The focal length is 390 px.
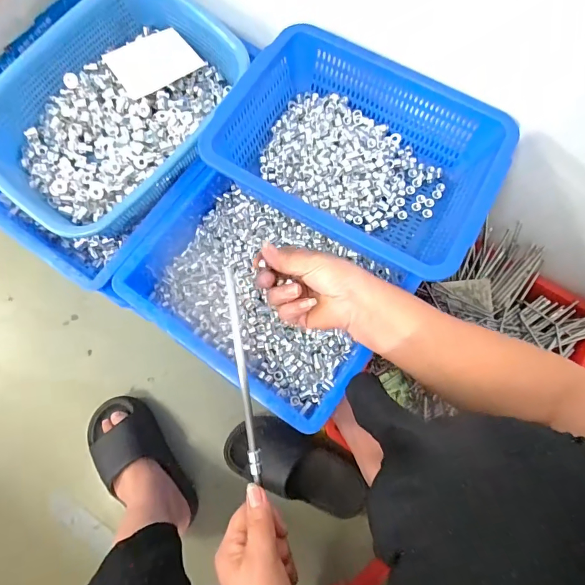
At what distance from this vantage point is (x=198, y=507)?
69.7 centimetres

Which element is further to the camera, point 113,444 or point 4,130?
point 113,444

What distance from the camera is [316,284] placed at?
390 mm

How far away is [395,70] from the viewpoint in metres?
0.470

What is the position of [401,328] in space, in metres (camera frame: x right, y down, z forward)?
(0.103, 0.034, 0.371)

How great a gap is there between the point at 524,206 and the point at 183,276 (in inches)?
19.52

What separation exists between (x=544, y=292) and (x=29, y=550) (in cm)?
98.9

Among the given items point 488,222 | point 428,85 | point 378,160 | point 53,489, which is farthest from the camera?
point 53,489

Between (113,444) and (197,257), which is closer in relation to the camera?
(197,257)

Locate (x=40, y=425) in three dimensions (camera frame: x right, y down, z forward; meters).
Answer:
(-0.472, 0.250, 0.738)

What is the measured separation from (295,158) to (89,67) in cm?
33.2

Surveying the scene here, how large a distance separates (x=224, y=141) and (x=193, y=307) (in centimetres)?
21.7

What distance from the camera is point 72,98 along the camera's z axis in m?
0.550

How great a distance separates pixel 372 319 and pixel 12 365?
2.433 ft

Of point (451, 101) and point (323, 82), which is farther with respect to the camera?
point (323, 82)

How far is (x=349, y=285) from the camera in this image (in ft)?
1.252

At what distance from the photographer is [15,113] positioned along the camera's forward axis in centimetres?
52.5

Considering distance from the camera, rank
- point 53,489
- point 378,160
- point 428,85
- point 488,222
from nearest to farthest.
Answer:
point 428,85 → point 378,160 → point 488,222 → point 53,489

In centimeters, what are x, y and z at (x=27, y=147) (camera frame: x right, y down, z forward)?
(-37.1, -20.3, 55.0)

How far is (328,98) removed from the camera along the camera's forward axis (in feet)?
1.717

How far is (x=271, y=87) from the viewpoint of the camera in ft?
1.620

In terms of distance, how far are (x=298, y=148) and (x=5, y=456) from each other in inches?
29.59

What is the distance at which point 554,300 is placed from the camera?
2.167ft
